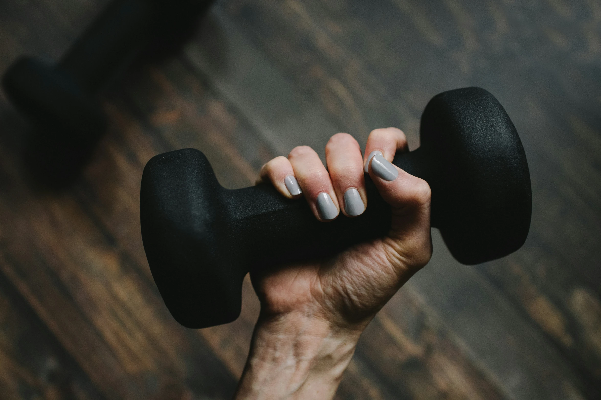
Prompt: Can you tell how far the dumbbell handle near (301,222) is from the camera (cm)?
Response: Looks like 23.7 centimeters.

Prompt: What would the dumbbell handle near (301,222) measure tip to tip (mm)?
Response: Looks like 105 millimeters.

